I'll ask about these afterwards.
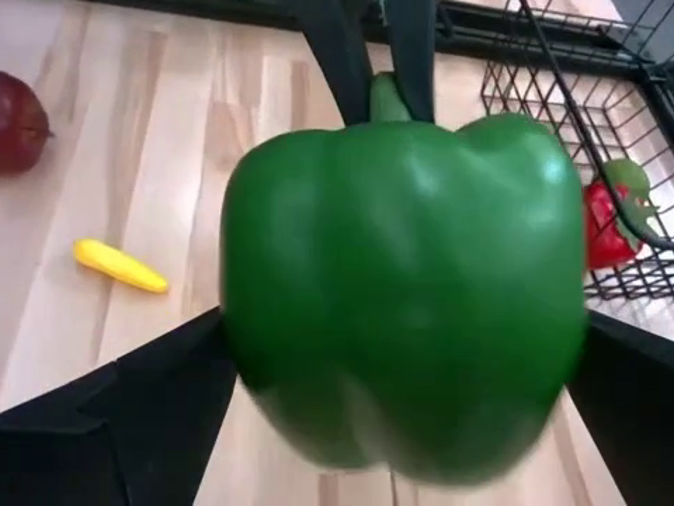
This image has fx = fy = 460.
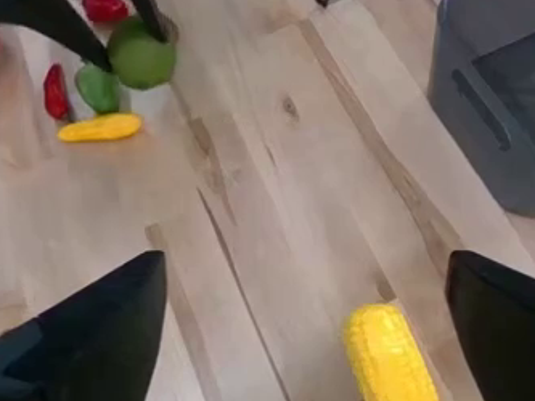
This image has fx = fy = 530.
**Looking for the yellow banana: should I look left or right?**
right

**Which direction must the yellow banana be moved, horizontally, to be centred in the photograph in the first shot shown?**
right

